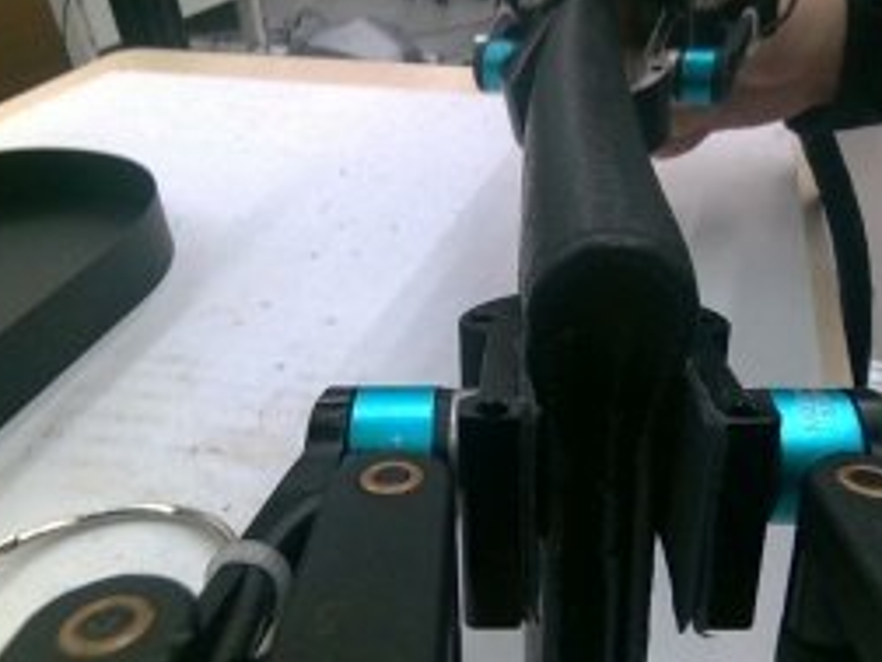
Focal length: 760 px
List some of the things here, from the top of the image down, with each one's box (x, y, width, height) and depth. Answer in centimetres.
- metal ring: [360, 459, 64, 38]; 8.5 cm
- metal ring: [56, 595, 102, 63]; 6.8 cm

